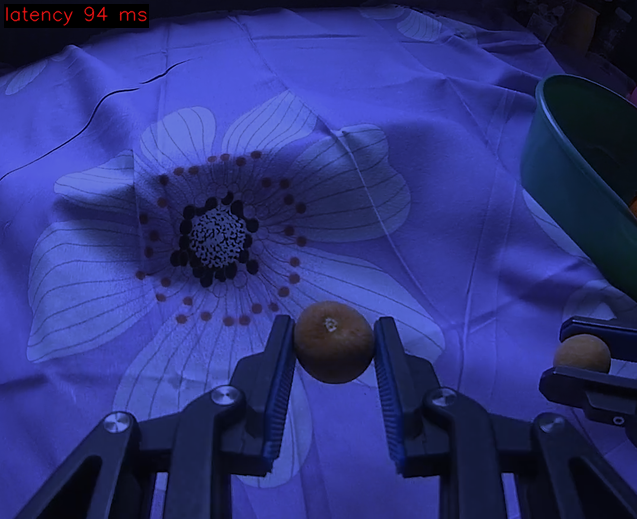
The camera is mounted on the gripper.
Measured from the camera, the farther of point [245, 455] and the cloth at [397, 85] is the cloth at [397, 85].
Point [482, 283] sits 20.0 centimeters from the camera.
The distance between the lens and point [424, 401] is 8.0 centimeters.
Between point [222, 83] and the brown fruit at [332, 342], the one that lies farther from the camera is point [222, 83].
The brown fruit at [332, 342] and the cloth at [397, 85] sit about 28.4 centimeters from each other.
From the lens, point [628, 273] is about 16.1 centimeters away.
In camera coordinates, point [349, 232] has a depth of 21.1 centimeters.
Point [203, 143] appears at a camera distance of 21.3 centimeters.
